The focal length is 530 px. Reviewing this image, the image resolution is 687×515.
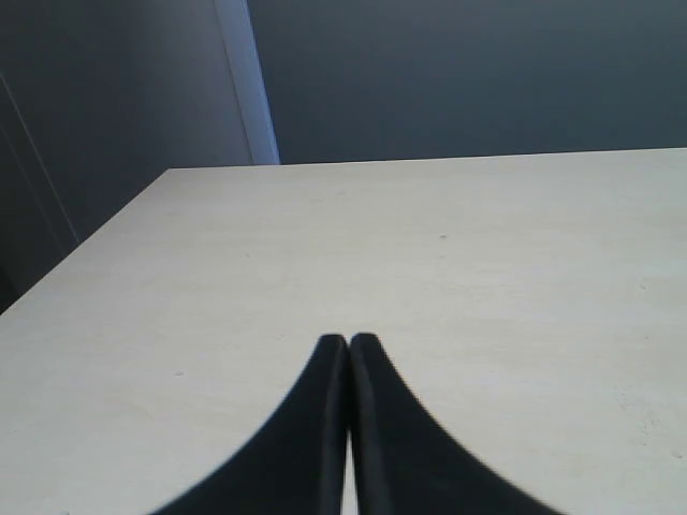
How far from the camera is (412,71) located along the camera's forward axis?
91.5 cm

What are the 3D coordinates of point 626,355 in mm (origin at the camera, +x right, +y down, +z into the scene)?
(195, 84, 365)

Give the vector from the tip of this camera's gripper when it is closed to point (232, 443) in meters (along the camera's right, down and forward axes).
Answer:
(-0.071, 0.102, 0.220)

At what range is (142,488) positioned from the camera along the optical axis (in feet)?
1.041

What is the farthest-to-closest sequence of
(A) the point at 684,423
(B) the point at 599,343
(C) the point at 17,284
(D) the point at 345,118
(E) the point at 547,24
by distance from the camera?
1. (C) the point at 17,284
2. (D) the point at 345,118
3. (E) the point at 547,24
4. (B) the point at 599,343
5. (A) the point at 684,423

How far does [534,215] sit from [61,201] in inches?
44.59

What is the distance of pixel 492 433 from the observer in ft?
1.061

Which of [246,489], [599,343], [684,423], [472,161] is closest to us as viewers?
[246,489]

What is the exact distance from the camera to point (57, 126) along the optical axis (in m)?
1.153

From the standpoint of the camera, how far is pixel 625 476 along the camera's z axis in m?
0.292

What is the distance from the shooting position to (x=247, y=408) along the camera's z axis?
1.193 feet

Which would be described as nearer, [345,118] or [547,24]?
[547,24]

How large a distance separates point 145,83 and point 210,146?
0.165 metres

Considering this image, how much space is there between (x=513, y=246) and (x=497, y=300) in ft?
0.283

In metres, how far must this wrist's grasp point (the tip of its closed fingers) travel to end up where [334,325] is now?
0.312

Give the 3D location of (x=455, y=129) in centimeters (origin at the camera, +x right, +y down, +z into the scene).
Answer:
(20.9, -19.2, 97.0)

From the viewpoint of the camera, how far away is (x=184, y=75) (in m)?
0.980

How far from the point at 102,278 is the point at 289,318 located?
0.220 metres

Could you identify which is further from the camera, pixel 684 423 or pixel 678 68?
pixel 678 68

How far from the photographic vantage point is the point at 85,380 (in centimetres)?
40.8

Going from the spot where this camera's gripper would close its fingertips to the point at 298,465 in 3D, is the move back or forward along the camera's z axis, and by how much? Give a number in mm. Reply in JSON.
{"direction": "back", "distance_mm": 52}

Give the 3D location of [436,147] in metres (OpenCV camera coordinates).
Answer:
(0.179, -0.163, 0.998)

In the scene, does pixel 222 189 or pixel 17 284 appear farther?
pixel 17 284

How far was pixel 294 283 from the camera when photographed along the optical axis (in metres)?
0.486

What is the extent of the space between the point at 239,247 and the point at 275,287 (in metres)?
0.091

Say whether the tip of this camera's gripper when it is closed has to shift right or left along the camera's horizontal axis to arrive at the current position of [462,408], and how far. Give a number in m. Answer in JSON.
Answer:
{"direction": "right", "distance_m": 0.076}

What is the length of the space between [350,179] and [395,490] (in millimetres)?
614
